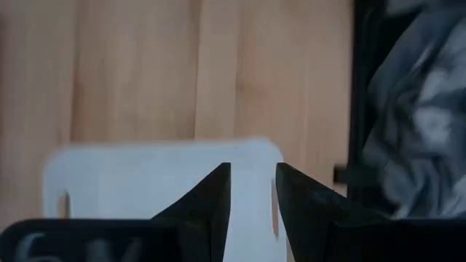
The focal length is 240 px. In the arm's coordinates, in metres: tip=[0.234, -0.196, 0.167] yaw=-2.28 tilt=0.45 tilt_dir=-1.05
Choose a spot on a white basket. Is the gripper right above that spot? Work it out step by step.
White basket: pixel (145, 178)
Going straight down, the gripper lands at: (220, 160)
Offset right in the picture ≈ -0.086 m
Offset up in the picture ≈ -0.020 m
Picture right, in the arm's axes = (cos(yaw), sin(yaw)) = (cos(-2.28), sin(-2.28)) = (-0.651, -0.759)
Picture up, in the arm's axes = (-sin(yaw), cos(yaw)) = (0.759, -0.651)
Move = offset right · picture right + offset up · picture up = -0.086 · (-0.651, -0.759) + (-0.020) · (0.759, -0.651) = (0.041, 0.078) m
Goal = tip + move = (0.234, -0.196) + (0.041, 0.078) = (0.275, -0.118) m
Length of the move = √(0.041² + 0.078²) = 0.088 m
Lined up (within 0.02 m)? 0.088 ≥ 0.02, so no
